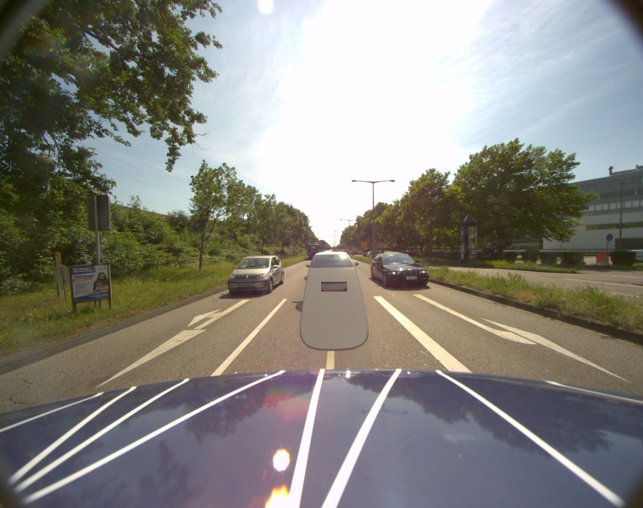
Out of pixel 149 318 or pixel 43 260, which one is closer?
pixel 149 318

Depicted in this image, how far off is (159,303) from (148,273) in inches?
334

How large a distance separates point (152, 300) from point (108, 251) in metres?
7.69

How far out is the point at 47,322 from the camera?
5095 millimetres

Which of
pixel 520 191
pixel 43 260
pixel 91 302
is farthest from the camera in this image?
pixel 520 191

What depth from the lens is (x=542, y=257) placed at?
25095 millimetres

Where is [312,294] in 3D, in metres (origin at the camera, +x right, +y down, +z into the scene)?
(-0.29, 1.07, 6.35)

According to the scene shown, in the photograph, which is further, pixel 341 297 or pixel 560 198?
pixel 560 198

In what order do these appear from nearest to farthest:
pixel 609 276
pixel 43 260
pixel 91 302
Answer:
pixel 91 302, pixel 43 260, pixel 609 276

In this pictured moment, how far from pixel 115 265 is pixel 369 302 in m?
13.5

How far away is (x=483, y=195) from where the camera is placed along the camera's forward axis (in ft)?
98.4

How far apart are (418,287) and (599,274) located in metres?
15.6

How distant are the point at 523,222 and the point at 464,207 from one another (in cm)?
629

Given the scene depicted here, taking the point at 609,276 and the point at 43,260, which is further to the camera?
the point at 609,276

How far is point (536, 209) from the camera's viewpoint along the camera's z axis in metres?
25.5

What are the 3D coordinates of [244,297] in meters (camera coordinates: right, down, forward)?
(-2.99, 1.58, 8.69)

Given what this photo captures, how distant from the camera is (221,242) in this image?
86.2ft

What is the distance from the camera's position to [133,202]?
60.7 feet

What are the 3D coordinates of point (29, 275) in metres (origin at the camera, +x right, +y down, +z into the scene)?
(-11.79, 0.75, 9.07)

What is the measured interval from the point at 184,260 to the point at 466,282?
17946 millimetres

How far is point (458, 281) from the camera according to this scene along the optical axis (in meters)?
8.78

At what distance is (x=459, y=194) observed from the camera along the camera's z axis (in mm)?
30180

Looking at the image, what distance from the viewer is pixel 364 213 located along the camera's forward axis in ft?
250
